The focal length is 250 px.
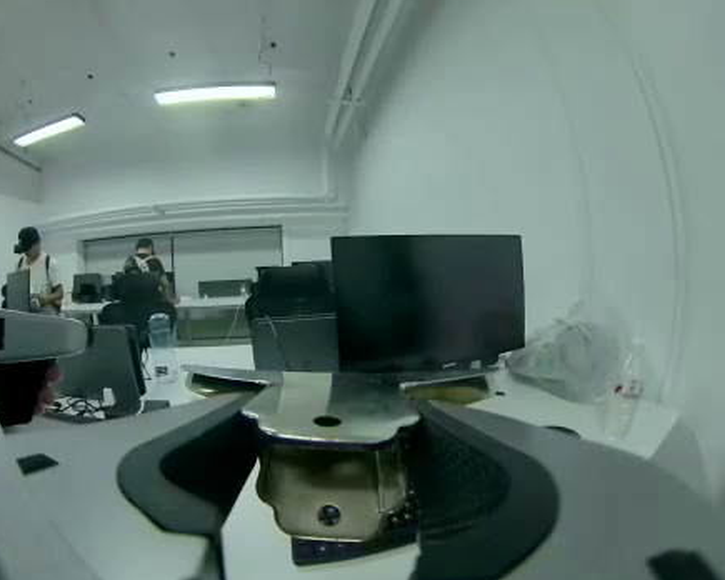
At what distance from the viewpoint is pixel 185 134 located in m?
2.757

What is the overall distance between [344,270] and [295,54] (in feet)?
9.286

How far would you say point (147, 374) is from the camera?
791mm

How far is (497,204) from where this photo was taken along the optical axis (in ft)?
3.615

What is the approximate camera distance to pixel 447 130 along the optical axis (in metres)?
1.358

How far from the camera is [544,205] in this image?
0.846 m

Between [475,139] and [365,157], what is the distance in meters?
1.925

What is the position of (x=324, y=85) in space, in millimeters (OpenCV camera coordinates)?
(-425, -2468, 2477)

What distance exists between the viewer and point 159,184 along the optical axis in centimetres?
276.0

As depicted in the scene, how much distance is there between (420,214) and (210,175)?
2.991 m

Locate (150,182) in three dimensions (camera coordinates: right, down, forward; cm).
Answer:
(-303.4, -153.0, 271.6)

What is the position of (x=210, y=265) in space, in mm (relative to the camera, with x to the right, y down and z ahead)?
(-2298, -350, 3409)

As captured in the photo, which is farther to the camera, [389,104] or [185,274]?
[185,274]

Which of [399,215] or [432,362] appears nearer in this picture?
[432,362]

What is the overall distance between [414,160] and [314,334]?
1664mm

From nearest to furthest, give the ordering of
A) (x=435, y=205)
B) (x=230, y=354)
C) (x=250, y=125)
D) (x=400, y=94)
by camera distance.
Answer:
1. (x=230, y=354)
2. (x=435, y=205)
3. (x=400, y=94)
4. (x=250, y=125)

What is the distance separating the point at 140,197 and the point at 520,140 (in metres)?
4.327

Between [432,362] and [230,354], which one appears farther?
[230,354]

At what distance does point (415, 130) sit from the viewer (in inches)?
67.18

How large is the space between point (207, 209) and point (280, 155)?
1279mm

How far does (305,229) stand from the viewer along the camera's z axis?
11.858ft

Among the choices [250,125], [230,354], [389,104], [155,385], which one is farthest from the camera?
[250,125]

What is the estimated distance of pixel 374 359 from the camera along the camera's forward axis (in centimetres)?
61.7
